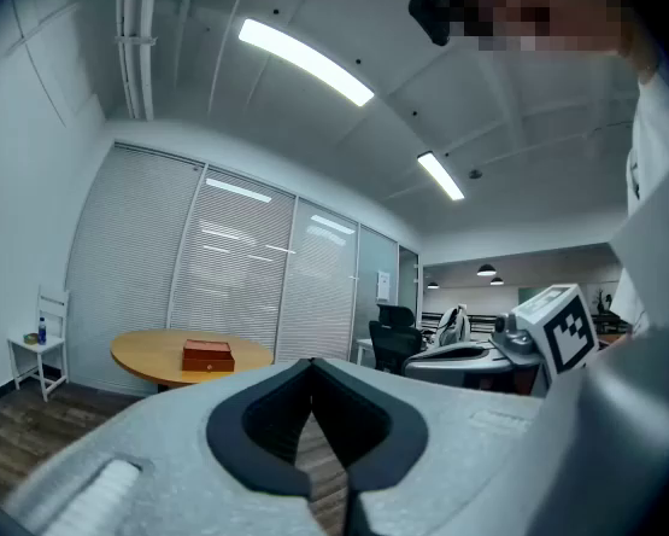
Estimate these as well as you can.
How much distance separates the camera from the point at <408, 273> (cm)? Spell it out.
three hundred eighty-three centimetres
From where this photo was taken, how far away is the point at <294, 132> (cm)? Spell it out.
two hundred twenty-five centimetres
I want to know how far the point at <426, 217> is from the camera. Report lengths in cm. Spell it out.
four hundred thirty centimetres
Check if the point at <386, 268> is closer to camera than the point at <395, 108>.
nope
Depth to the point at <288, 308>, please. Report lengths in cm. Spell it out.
two hundred centimetres
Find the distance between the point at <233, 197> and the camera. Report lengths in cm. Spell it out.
one hundred seventy-one centimetres
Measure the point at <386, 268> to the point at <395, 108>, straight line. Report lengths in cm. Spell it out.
two hundred fifty-three centimetres
